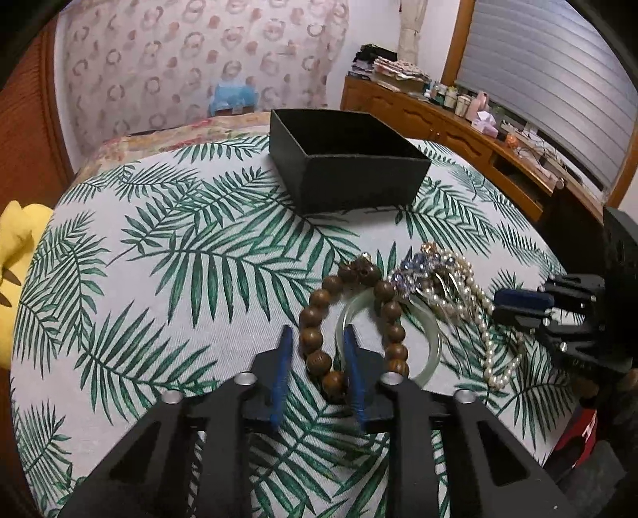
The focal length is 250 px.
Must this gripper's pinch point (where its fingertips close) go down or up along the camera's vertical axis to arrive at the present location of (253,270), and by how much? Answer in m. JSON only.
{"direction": "up", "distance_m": 0.035}

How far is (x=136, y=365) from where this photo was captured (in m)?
0.109

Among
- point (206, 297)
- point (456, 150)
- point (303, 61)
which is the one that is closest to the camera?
point (206, 297)

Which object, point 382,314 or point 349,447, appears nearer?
point 349,447

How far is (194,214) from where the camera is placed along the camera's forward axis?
0.623 feet

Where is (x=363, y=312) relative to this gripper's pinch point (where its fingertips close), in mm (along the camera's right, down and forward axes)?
(29, -8, 26)

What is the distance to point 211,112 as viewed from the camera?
1449 millimetres

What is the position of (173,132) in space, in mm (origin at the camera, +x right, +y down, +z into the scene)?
(-762, -729, 965)

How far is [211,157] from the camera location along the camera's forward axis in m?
0.254

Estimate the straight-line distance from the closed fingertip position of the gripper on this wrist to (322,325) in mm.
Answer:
17

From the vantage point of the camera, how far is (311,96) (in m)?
1.711

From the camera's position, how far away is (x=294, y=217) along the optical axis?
20.3 centimetres

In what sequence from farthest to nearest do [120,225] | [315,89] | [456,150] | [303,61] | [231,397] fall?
[315,89] → [303,61] → [456,150] → [120,225] → [231,397]

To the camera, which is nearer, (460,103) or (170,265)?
(170,265)

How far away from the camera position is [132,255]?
15.4 centimetres

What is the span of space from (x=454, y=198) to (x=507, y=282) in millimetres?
134

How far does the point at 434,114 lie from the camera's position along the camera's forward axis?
1127mm

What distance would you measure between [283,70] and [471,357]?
2.164 meters

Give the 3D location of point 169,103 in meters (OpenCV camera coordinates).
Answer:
(-1.140, -1.283, 1.282)

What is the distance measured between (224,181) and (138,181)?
11.4cm

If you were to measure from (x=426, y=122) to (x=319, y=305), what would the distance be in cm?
156.0

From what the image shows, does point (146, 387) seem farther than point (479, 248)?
No

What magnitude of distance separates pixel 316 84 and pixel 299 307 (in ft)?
7.184

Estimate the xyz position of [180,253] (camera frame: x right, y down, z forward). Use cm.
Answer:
(-10.3, -1.4, 16.3)

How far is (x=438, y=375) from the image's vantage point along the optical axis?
0.135 m

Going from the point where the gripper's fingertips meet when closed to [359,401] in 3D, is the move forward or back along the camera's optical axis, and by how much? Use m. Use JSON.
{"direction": "back", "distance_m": 0.059}

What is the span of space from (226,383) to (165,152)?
324 mm
